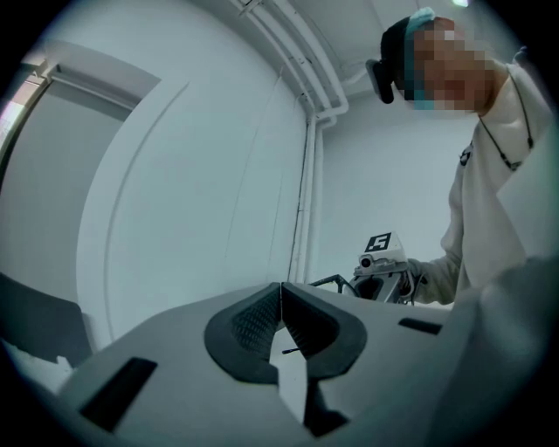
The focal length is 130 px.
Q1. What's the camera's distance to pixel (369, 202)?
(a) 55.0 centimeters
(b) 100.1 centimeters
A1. b

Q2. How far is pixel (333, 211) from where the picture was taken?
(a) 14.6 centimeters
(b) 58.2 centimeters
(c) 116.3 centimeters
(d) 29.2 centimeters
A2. c

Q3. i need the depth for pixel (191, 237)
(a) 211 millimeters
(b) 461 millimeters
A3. b

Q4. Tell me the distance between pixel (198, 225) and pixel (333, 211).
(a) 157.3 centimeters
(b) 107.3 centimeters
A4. b

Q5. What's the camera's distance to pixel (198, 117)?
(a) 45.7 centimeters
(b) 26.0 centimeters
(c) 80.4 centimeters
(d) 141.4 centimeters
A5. a

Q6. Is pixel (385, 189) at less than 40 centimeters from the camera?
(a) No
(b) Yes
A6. a

